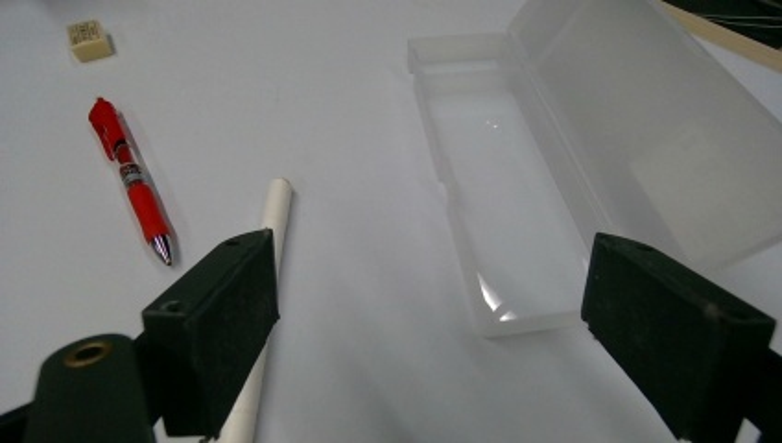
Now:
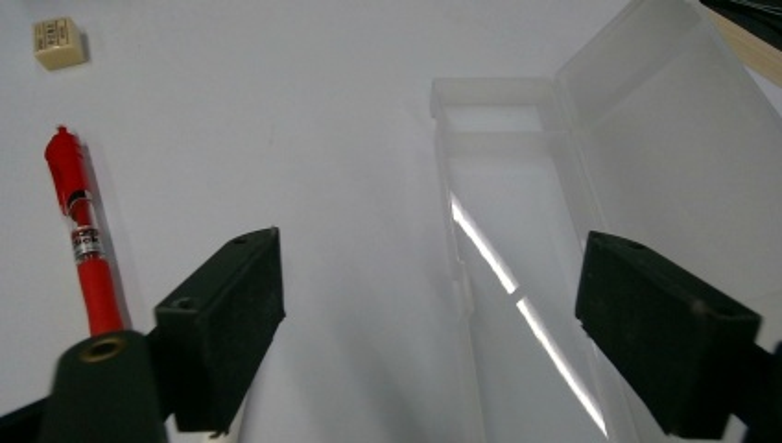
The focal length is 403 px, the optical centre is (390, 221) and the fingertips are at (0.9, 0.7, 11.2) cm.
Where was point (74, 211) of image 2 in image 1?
[119, 154]
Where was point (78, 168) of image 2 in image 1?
[118, 125]
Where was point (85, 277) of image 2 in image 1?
[134, 199]
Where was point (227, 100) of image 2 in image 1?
[236, 72]
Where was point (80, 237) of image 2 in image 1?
[127, 170]
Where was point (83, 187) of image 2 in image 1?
[124, 137]
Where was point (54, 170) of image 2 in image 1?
[98, 127]
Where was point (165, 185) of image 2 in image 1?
[191, 135]
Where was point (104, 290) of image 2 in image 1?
[152, 205]
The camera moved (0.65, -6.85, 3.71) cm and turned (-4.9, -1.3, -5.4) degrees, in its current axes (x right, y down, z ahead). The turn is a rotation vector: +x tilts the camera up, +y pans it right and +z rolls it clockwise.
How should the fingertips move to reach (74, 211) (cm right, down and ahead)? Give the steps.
In image 1: (119, 154)
Lens distortion: small
Corrected for the turn = (119, 154) rotated by (4.9, 1.3, 5.4) degrees = (136, 94)
Parallax in y = 94 - 211 = -117 px
Pixels from centre = 94 - 221 = -127 px
Depth = (focal length * move down - pixels from centre * move ahead) / parallax = (403 * (-6.85) - (-127) * 3.71) / (-117) = (-2760.55 - (-471.17)) / (-117) = -2289.38 / (-117) = 19.6 cm
Right of the camera: about -15.6 cm
Down from the camera: about -0.5 cm
From the fingertips = (right, down, depth) - fingertips = (-15.6, -0.5, 19.6) - (0.9, 0.7, 11.2) = (-16.5, -1.2, 8.4) cm
Between the fingers? no
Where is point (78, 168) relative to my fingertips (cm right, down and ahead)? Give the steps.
In image 1: (118, 125)
Lens distortion: small
Corrected for the turn = (118, 125) rotated by (4.9, 1.3, 5.4) degrees = (136, 64)
Parallax in y = 64 - 168 = -104 px
Pixels from centre = 64 - 221 = -157 px
Depth = (focal length * move down - pixels from centre * move ahead) / parallax = (403 * (-6.85) - (-157) * 3.71) / (-104) = (-2760.55 - (-582.47)) / (-104) = -2178.08 / (-104) = 20.9 cm
Right of the camera: about -16.4 cm
Down from the camera: about -2.8 cm
From the fingertips = (right, down, depth) - fingertips = (-16.4, -2.8, 20.9) - (0.9, 0.7, 11.2) = (-17.3, -3.5, 9.7) cm
Between the fingers? no
